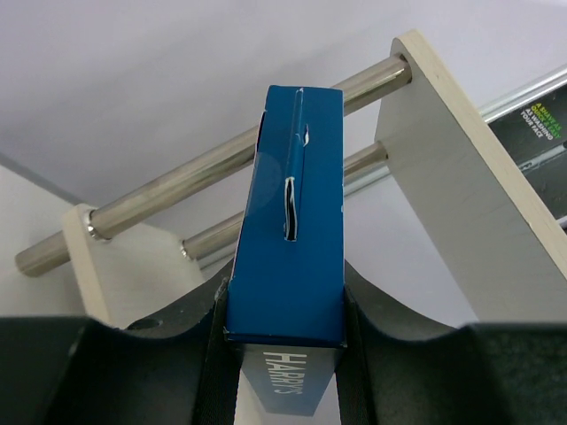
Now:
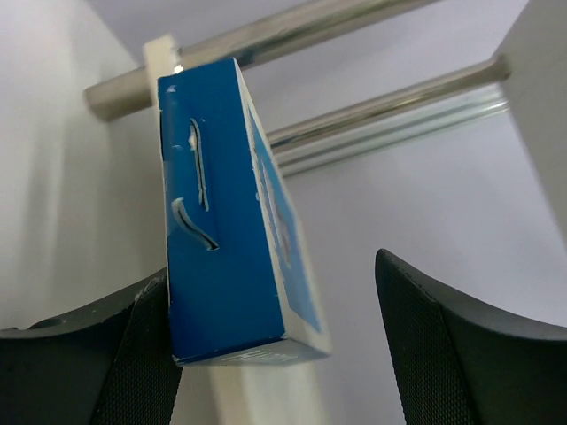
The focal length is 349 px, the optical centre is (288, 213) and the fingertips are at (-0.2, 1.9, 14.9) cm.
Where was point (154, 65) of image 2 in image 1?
[69, 229]
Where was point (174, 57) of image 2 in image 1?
[87, 219]
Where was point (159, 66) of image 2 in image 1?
[73, 230]
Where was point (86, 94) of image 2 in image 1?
[17, 258]
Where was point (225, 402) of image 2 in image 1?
out of view
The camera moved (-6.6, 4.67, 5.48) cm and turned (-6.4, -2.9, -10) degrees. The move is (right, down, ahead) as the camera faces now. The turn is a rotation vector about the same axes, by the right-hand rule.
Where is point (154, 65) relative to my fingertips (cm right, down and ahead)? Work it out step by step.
Match in image 1: (69, 229)
Lens distortion: small
Corrected for the turn = (69, 229) rotated by (6.4, 2.9, 10) degrees = (95, 154)
Disparity in y = 154 - 65 = 89 px
Pixels from centre = 154 - 213 = -59 px
Depth = (focal length * move down - pixels from centre * move ahead) / disparity = (349 * 4.67 - (-59) * 5.48) / 89 = (1629.83 - (-323.32)) / 89 = 1953.15 / 89 = 21.9 cm
Right of the camera = (x - centre x) * depth / focal length = (154 - 288) * 21.9 / 349 = -8.4 cm
Down from the camera = (y - centre y) * depth / focal length = (65 - 213) * 21.9 / 349 = -9.3 cm
Offset = (right, down, depth) - fingertips = (-8.4, -9.3, 21.9) - (-0.2, 1.9, 14.9) = (-8.2, -11.2, 7.0) cm
Between the fingers? no
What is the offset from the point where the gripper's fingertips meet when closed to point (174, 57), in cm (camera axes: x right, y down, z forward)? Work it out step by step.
Match in image 1: (87, 219)
Lens distortion: small
Corrected for the turn = (87, 219) rotated by (6.4, 2.9, 10) degrees = (113, 148)
Disparity in y = 148 - 57 = 91 px
Pixels from centre = 148 - 213 = -65 px
Depth = (focal length * move down - pixels from centre * move ahead) / disparity = (349 * 4.67 - (-65) * 5.48) / 91 = (1629.83 - (-356.2)) / 91 = 1986.03 / 91 = 21.8 cm
Right of the camera = (x - centre x) * depth / focal length = (174 - 288) * 21.8 / 349 = -7.1 cm
Down from the camera = (y - centre y) * depth / focal length = (57 - 213) * 21.8 / 349 = -9.7 cm
Offset = (right, down, depth) - fingertips = (-7.1, -9.7, 21.8) - (-0.2, 1.9, 14.9) = (-6.9, -11.6, 6.9) cm
Between the fingers? no
